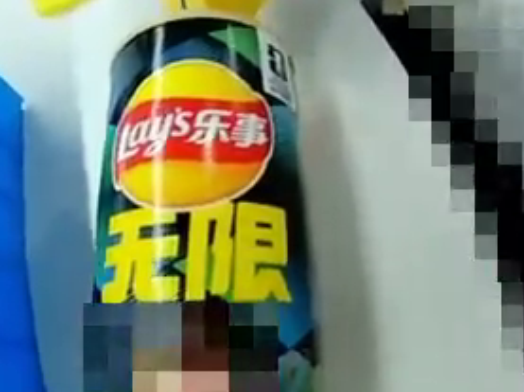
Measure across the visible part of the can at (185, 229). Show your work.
True span ≈ 5.3 cm
Opposite edges: (94, 236), (304, 221)
Span in the image = √((304 - 94)² + (236 - 221)²) = 211 px
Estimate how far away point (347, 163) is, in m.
0.152
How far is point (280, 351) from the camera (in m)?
0.085
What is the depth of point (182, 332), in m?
0.082
